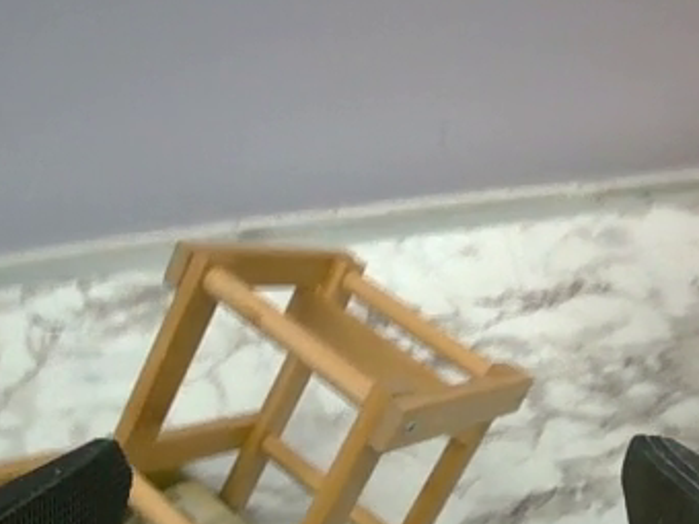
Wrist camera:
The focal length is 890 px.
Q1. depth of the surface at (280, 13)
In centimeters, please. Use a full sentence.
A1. In camera coordinates, the surface at (280, 13) has a depth of 59.4 centimeters.

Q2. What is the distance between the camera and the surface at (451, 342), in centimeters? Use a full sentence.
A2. The z-distance from the camera to the surface at (451, 342) is 43.4 centimeters.

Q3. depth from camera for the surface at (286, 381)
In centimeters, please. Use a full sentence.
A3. The distance from the camera to the surface at (286, 381) is 47.7 centimeters.

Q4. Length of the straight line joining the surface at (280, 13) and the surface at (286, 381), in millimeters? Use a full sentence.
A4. Going straight from the surface at (280, 13) to the surface at (286, 381) covers 252 millimeters.

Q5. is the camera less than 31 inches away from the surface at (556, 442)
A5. Yes.

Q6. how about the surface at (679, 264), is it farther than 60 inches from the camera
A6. No.

